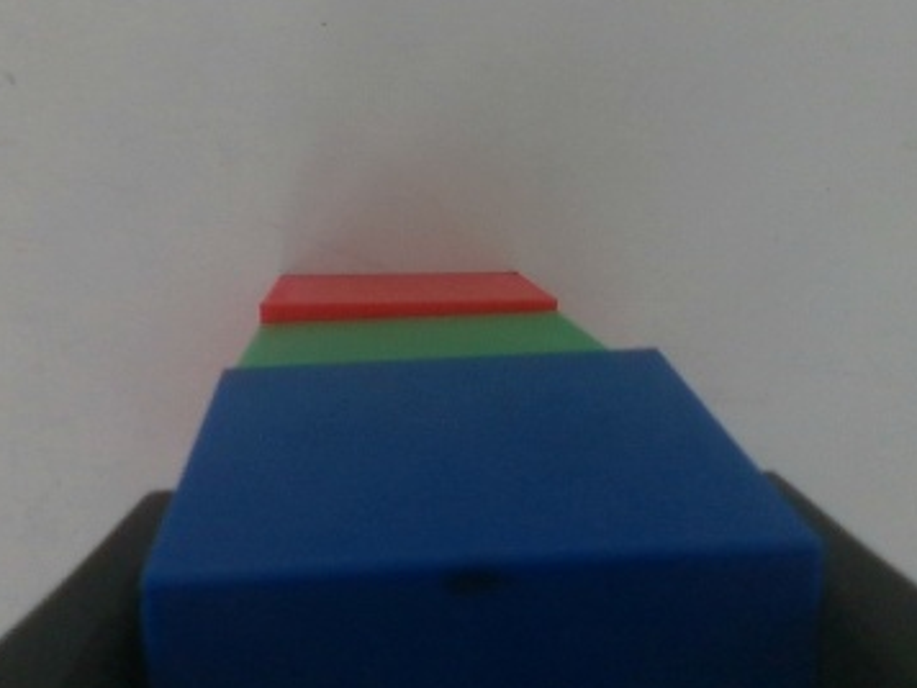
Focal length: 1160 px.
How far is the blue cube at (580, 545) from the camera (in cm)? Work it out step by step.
Real span ≈ 5.5 cm
Edges: (152, 549), (817, 543)
Span in the image = √((817 - 152)² + (549 - 543)²) = 665 px
Depth = focal length · real span / span in the image = 1160 · 5.5 / 665 = 9.6 cm
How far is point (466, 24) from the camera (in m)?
0.237
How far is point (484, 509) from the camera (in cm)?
9.8
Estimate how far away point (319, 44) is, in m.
0.235
